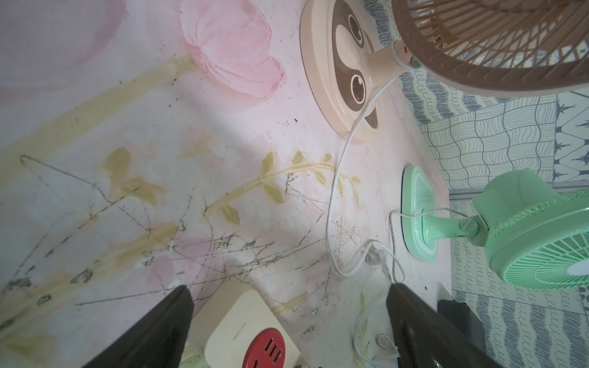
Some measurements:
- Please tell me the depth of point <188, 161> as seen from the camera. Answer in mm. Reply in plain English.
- Point <188, 161> appears at a camera distance of 154 mm.
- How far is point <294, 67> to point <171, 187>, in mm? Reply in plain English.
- Straight-line distance, point <294, 67> to point <171, 187>: 192 mm.
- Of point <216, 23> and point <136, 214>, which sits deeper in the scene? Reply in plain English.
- Between point <216, 23> and point <136, 214>, the object deeper in the scene is point <216, 23>.
